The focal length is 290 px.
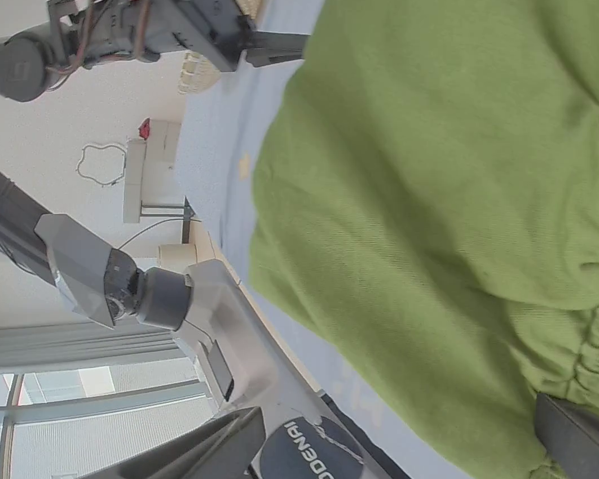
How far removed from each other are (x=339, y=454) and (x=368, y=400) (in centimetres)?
6.5

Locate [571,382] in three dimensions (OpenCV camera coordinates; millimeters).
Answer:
(80, 44, 56)

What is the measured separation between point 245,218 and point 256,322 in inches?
4.91

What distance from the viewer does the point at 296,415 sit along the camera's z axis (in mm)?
223

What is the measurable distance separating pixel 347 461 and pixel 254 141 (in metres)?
0.339

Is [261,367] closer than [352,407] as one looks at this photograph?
No

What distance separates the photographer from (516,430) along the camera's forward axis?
64 millimetres

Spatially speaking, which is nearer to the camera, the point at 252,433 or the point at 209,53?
the point at 252,433

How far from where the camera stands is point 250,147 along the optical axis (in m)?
0.366

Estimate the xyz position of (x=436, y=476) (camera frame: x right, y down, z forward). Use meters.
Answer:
(0.066, 0.130, 0.116)

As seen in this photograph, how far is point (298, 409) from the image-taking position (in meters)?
0.228

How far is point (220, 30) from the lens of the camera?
201 mm

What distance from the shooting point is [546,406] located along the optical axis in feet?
0.195

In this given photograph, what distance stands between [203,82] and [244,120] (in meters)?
0.152

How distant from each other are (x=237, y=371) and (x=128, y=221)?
10.828 ft

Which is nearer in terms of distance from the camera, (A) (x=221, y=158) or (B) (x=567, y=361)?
(B) (x=567, y=361)

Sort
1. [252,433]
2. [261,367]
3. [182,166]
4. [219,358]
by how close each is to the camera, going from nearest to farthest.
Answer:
[252,433]
[261,367]
[219,358]
[182,166]

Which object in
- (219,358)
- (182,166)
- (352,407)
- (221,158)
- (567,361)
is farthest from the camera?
(182,166)

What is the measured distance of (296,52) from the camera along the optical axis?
22.0cm

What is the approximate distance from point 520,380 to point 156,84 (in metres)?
3.452

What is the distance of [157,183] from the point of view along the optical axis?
129.76 inches

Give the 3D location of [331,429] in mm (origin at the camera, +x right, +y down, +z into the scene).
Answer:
(18, 151, 208)

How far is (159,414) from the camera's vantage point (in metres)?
2.386
